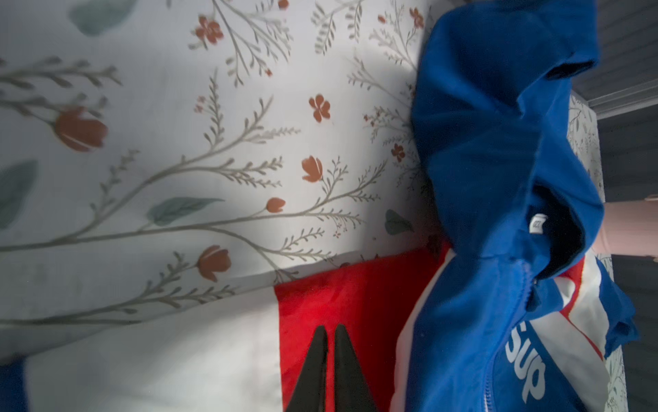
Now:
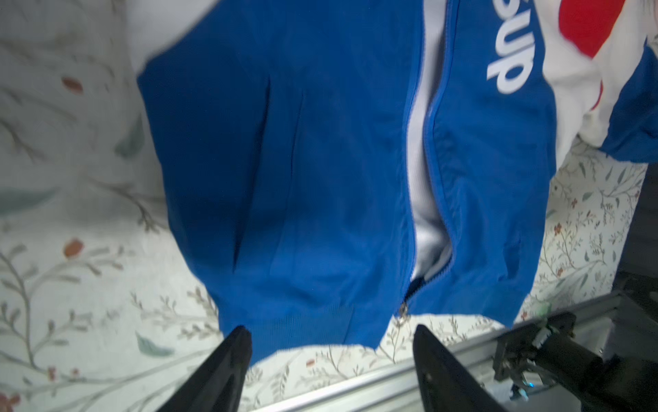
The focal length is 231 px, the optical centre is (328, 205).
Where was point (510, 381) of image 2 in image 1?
out of view
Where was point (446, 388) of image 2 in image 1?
on the gripper
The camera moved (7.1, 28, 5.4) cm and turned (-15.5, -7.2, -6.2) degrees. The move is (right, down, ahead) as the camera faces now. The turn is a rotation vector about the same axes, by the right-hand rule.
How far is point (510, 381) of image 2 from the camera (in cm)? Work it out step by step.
Match in image 1: out of view, so can't triangulate
Estimated depth ≈ 36.0 cm
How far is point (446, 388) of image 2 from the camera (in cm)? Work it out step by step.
Match in image 1: it moves with the camera, so can't triangulate
Estimated depth ≈ 6.8 cm
